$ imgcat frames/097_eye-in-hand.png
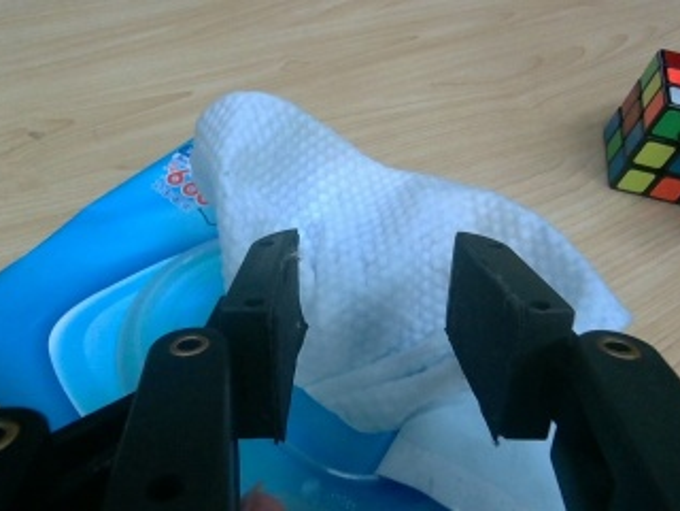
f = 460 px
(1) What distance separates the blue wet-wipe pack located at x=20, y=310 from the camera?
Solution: 12.6 cm
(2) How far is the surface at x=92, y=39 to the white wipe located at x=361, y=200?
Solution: 30.1 cm
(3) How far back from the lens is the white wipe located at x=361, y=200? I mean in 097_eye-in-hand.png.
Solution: 12.4 cm
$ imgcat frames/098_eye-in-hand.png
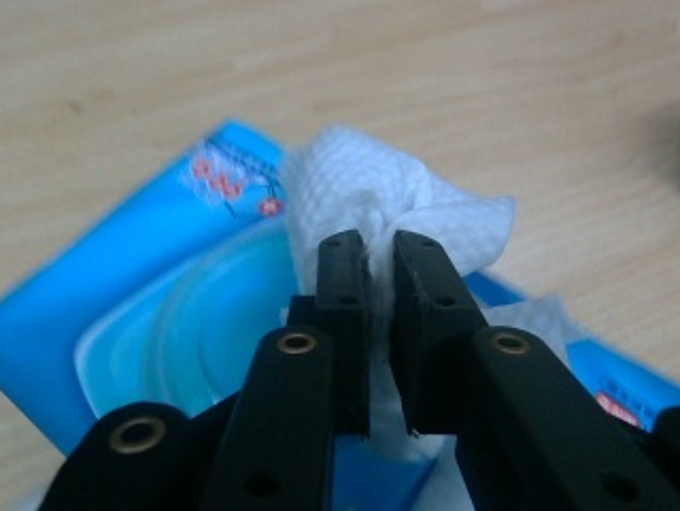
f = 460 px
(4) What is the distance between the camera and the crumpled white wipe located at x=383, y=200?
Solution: 11.9 cm
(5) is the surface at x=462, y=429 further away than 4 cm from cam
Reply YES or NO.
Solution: YES
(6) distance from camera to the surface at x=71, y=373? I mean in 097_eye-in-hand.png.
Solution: 11.6 cm
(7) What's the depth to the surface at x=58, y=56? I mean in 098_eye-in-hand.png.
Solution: 28.3 cm
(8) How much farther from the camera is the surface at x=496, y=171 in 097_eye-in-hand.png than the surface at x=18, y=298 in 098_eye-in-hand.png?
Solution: 14.1 cm
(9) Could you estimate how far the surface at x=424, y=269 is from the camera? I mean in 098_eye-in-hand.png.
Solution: 8.8 cm
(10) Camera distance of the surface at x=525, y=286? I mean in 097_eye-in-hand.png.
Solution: 8.0 cm
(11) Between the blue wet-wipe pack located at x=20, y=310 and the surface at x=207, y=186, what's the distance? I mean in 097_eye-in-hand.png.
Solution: 6.3 cm
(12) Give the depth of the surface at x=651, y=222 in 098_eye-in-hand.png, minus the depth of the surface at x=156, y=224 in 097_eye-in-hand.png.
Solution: 7.7 cm
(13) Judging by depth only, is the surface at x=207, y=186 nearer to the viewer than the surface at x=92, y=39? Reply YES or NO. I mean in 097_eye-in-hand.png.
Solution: YES
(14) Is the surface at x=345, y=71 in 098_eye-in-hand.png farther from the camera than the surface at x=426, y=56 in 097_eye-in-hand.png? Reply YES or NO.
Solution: NO
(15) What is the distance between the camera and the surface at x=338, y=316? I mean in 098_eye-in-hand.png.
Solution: 7.8 cm
